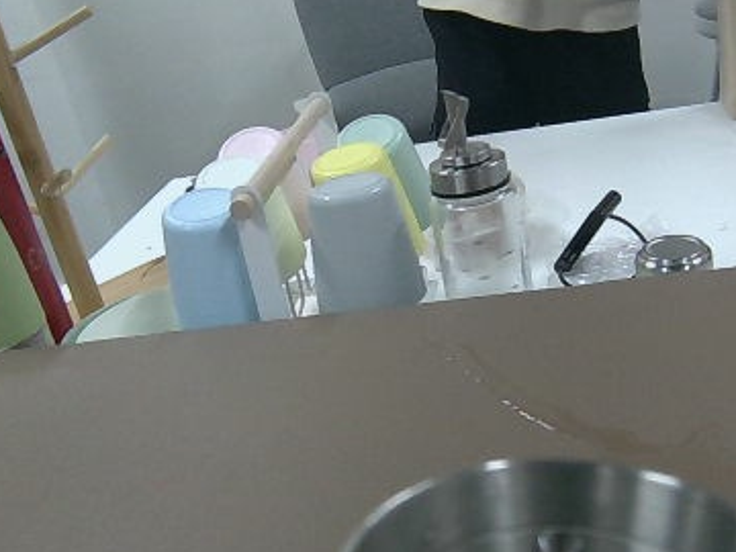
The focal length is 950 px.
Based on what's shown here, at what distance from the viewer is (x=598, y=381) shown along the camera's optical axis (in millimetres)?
480

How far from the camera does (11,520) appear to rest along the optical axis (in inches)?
19.78

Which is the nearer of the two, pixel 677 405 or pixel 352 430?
pixel 677 405

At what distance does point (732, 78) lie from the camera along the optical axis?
103.6 cm

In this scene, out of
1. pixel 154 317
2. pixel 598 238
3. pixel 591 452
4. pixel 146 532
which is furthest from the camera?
pixel 598 238

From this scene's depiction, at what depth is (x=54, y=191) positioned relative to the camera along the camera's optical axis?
0.694 meters

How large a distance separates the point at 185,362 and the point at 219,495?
0.159 metres

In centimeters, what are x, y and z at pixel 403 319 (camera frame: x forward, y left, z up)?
(59.8, -2.3, -2.8)

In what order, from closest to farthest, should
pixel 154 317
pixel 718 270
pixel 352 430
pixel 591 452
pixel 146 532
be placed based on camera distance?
pixel 591 452 < pixel 146 532 < pixel 352 430 < pixel 718 270 < pixel 154 317

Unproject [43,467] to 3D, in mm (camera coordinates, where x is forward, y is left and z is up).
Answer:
(544, 179, -107)

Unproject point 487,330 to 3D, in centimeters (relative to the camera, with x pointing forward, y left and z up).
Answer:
(55.7, -7.1, -3.2)

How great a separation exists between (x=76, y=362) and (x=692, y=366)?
40.4cm

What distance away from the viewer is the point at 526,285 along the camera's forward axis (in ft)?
2.427

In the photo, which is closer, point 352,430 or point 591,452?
point 591,452

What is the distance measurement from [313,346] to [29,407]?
0.182 metres

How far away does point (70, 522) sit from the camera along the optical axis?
0.487m

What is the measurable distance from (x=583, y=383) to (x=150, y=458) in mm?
235

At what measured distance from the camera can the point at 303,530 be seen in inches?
17.04

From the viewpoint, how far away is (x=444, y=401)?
0.500 metres

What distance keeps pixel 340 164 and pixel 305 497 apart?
1.021 ft

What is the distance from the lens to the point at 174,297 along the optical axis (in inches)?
25.27

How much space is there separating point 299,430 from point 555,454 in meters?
0.145
